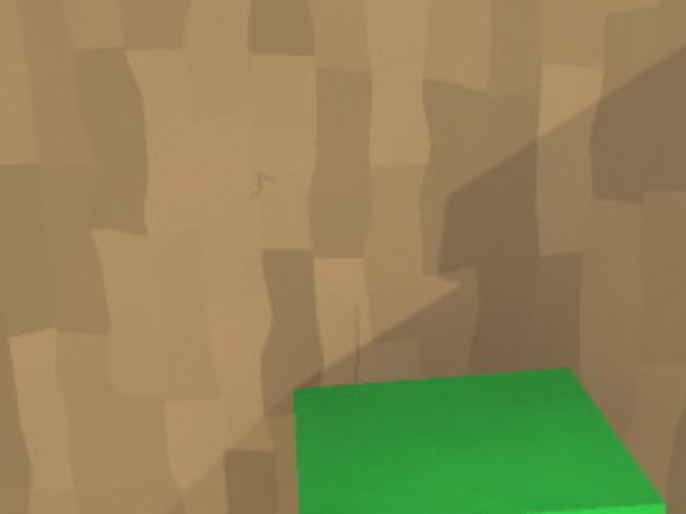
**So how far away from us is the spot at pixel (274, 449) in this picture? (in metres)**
0.180 metres

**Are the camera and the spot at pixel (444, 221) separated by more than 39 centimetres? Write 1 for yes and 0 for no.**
0

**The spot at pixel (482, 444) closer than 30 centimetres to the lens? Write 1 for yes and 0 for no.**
1

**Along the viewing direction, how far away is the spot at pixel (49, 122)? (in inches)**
6.4 inches

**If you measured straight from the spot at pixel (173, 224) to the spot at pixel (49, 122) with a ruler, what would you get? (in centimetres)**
2.5 centimetres

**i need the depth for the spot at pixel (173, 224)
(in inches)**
6.6 inches

